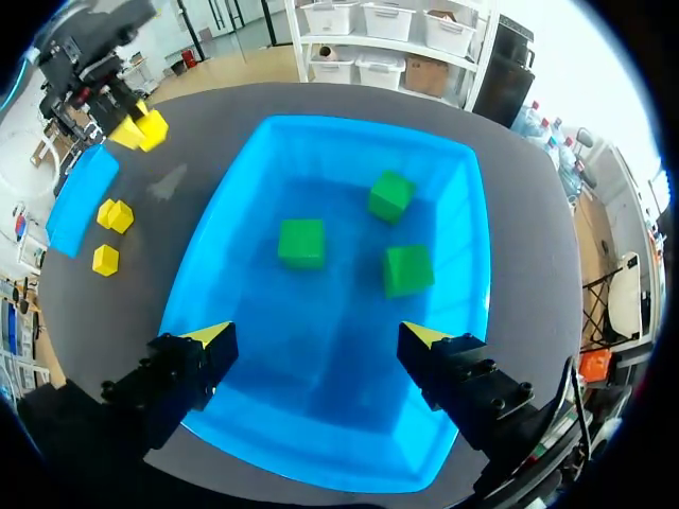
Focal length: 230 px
### Which sits closer to the camera, the spot at (241,88) or the spot at (314,203), in this frame?
A. the spot at (241,88)
B. the spot at (314,203)
B. the spot at (314,203)

### Answer this for the image: the spot at (290,196) closer to the camera than the spot at (225,329)?
A. Yes
B. No
B. No

### How far off is the spot at (324,199) from whoever took this picture?
A. 4.8 centimetres
B. 20.0 centimetres
C. 9.8 centimetres
B. 20.0 centimetres

